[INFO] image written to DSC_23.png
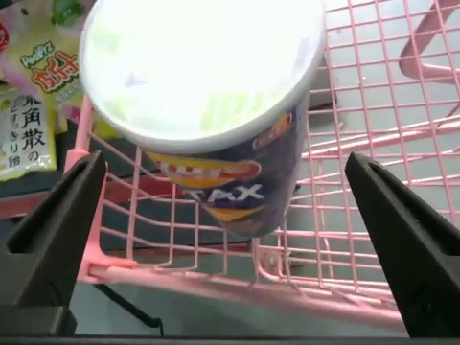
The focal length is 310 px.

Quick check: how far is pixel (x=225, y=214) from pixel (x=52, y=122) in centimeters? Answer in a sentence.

It comes to 43.0 centimetres.

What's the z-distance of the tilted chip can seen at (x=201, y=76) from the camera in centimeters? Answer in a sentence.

I'd estimate 7.6 centimetres.

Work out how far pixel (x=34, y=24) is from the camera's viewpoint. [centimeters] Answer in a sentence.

I'd estimate 31.3 centimetres.

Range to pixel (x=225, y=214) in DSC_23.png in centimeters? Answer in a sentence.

Its depth is about 17.5 centimetres.

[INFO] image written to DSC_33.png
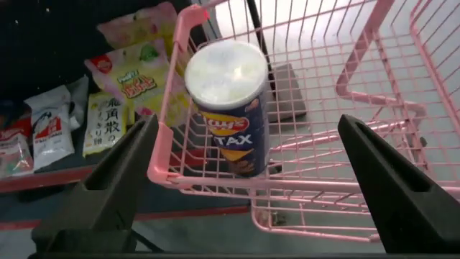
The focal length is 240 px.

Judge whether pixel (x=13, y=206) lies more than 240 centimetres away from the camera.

no

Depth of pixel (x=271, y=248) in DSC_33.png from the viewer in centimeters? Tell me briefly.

About 84.7 centimetres from the camera.

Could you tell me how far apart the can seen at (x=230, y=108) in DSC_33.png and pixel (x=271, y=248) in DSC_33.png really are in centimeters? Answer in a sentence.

I'd say 82.2 centimetres.

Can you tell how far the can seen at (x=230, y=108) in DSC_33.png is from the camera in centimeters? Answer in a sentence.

The depth is 17.9 centimetres.

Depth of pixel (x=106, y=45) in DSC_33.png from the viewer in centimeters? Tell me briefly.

61.9 centimetres or so.

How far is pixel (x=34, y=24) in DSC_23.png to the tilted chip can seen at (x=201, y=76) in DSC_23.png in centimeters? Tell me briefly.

Looks like 34.0 centimetres.

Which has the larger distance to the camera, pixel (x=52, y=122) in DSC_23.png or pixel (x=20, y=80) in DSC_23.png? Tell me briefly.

Pixel (x=52, y=122) in DSC_23.png, I'd say.

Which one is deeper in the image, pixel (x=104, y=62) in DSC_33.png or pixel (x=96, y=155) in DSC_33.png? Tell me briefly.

Pixel (x=96, y=155) in DSC_33.png, by depth.

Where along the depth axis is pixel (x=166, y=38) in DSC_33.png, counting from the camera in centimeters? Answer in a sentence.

It's roughly 49.2 centimetres from the lens.

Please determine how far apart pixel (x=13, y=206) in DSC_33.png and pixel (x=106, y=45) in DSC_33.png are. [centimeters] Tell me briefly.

108.3 centimetres or so.

